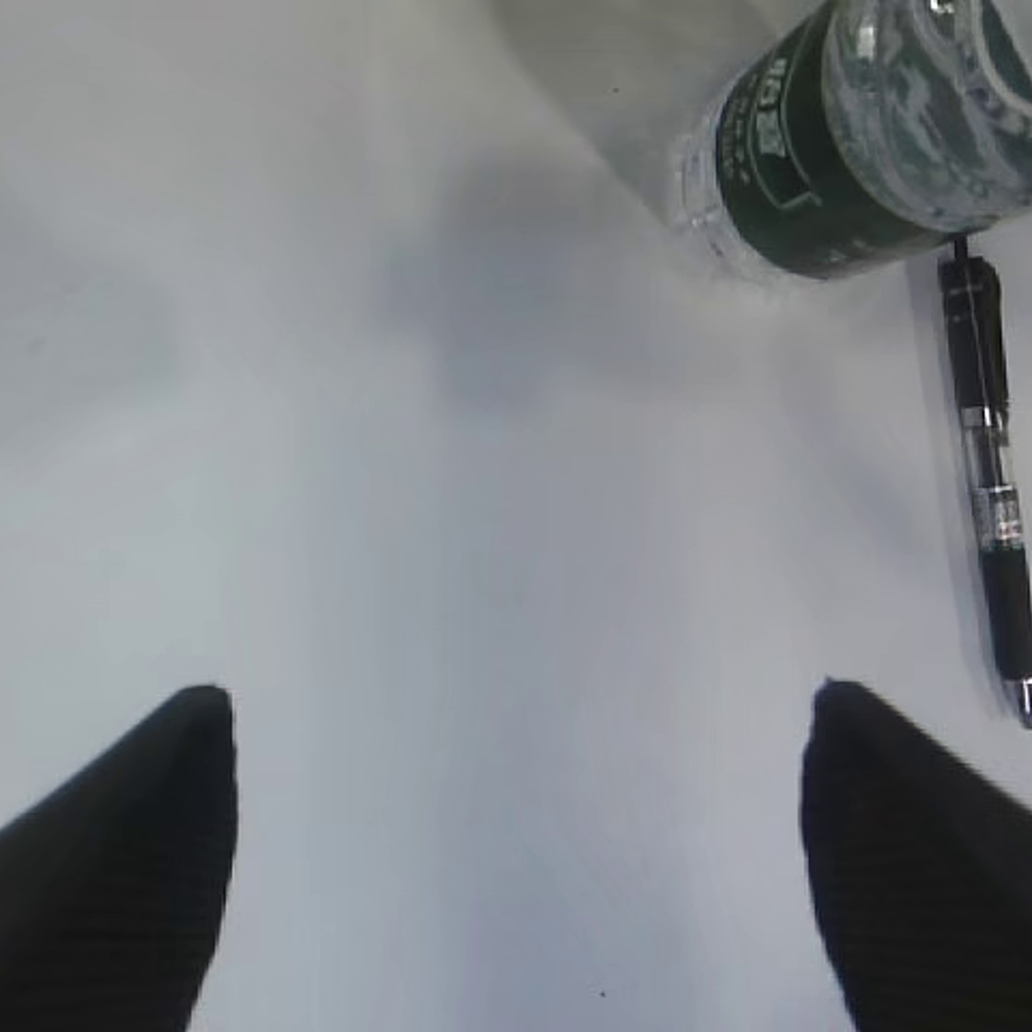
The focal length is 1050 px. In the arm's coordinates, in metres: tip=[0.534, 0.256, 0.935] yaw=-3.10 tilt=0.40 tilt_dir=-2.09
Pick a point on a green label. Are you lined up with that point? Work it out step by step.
Green label: pixel (798, 205)
Spot straight below the gripper: (377, 584)
Offset right in the picture ≈ 0.084 m
Offset up in the picture ≈ 0.089 m
Picture right, in the arm's axes = (cos(yaw), sin(yaw)) = (cos(-3.10), sin(-3.10)) = (-0.999, -0.042)
Picture up, in the arm's axes = (-sin(yaw), cos(yaw)) = (0.042, -0.999)
Move = offset right × picture right + offset up × picture up = 0.084 × (-0.999, -0.042) + 0.089 × (0.042, -0.999) = (-0.080, -0.092) m
New position = tip + move = (0.534, 0.256) + (-0.080, -0.092) = (0.454, 0.164) m
Distance to move = √((-0.080)² + (-0.092)²) = 0.122 m
Lined up (within 0.02 m)? 0.122 ≥ 0.02, so no
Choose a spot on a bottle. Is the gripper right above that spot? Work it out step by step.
Bottle: pixel (904, 123)
Spot straight below the gripper: (377, 584)
Offset right in the picture ≈ 0.081 m
Offset up in the picture ≈ 0.093 m
Picture right, in the arm's axes = (cos(yaw), sin(yaw)) = (cos(-3.10), sin(-3.10)) = (-0.999, -0.042)
Picture up, in the arm's axes = (-sin(yaw), cos(yaw)) = (0.042, -0.999)
Move = offset right × picture right + offset up × picture up = 0.081 × (-0.999, -0.042) + 0.093 × (0.042, -0.999) = (-0.077, -0.096) m
New position = tip + move = (0.534, 0.256) + (-0.077, -0.096) = (0.457, 0.160) m
Distance to move = √((-0.077)² + (-0.096)²) = 0.123 m
Lined up (within 0.02 m)? 0.123 ≥ 0.02, so no
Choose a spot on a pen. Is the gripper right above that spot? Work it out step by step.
Pen: pixel (970, 289)
Spot straight below the gripper: (377, 584)
Offset right in the picture ≈ 0.169 m
Offset up in the picture ≈ 0.082 m
Picture right, in the arm's axes = (cos(yaw), sin(yaw)) = (cos(-3.10), sin(-3.10)) = (-0.999, -0.042)
Picture up, in the arm's axes = (-sin(yaw), cos(yaw)) = (0.042, -0.999)
Move = offset right × picture right + offset up × picture up = 0.169 × (-0.999, -0.042) + 0.082 × (0.042, -0.999) = (-0.165, -0.089) m
New position = tip + move = (0.534, 0.256) + (-0.165, -0.089) = (0.369, 0.167) m
Distance to move = √((-0.165)² + (-0.089)²) = 0.187 m
Lined up (within 0.02 m)? 0.187 ≥ 0.02, so no
